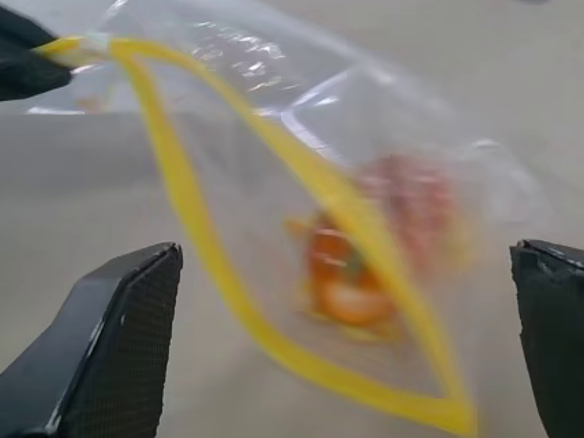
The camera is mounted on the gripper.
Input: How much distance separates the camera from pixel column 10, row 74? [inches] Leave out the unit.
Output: 7.2
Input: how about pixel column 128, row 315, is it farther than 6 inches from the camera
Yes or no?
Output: no
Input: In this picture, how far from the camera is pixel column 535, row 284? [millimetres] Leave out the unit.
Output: 90
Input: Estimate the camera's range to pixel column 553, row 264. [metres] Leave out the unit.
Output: 0.085
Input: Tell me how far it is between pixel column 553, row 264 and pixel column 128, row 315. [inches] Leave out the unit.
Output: 2.6
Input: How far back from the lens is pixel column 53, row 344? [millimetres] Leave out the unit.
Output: 65
